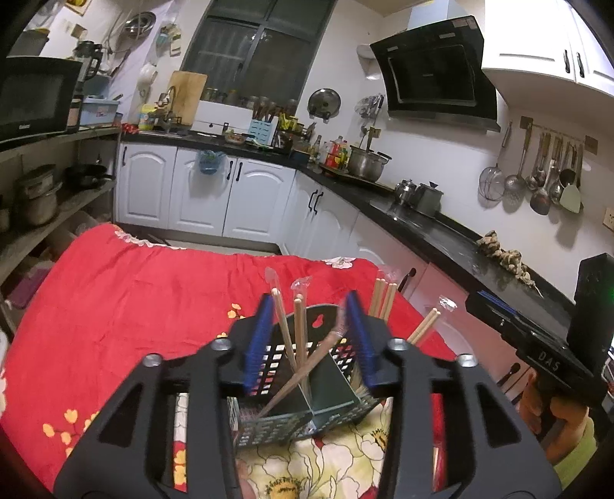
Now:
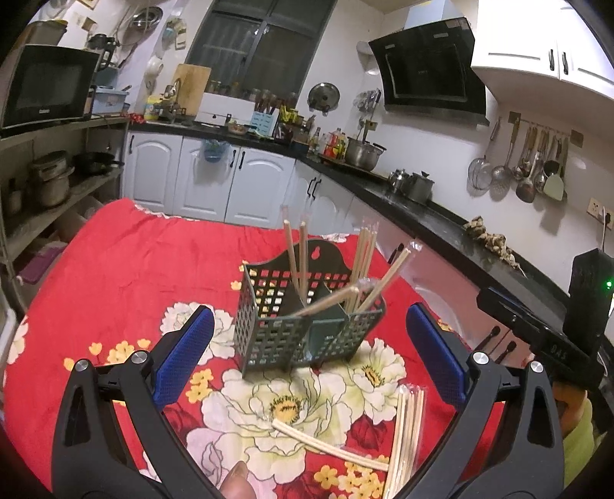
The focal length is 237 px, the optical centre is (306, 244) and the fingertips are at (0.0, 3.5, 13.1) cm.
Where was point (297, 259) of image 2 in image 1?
[292, 333]
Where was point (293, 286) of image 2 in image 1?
[288, 361]
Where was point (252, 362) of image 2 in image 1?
[242, 444]
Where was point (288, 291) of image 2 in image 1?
[283, 363]
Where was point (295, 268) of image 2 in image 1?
[290, 342]
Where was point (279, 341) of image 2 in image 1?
[272, 429]
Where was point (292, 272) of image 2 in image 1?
[286, 346]
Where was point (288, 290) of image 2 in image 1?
[283, 363]
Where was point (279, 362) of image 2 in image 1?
[275, 440]
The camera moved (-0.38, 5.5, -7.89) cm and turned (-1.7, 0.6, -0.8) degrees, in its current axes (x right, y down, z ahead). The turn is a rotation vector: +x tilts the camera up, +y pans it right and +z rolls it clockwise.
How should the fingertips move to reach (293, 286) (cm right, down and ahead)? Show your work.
In image 1: (288, 361)
Lens distortion: too large to triangulate
Estimated depth ~ 28.3 cm
Right of the camera = (x - centre x) * depth / focal length = (293 - 306) * 28.3 / 237 = -1.6 cm
Down from the camera = (y - centre y) * depth / focal length = (286 - 244) * 28.3 / 237 = 5.0 cm
Offset = (right, down, depth) - fingertips = (-1.6, 5.0, 28.3) - (0.0, 3.5, 13.1) = (-1.6, 1.5, 15.2) cm
Between the fingers? no
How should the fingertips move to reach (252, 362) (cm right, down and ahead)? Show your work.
In image 1: (242, 444)
Lens distortion: too large to triangulate
Estimated depth ~ 25.3 cm
Right of the camera ~ -6.5 cm
Down from the camera ~ 14.2 cm
Offset = (right, down, depth) - fingertips = (-6.5, 14.2, 25.3) - (0.0, 3.5, 13.1) = (-6.5, 10.7, 12.2) cm
Between the fingers? no
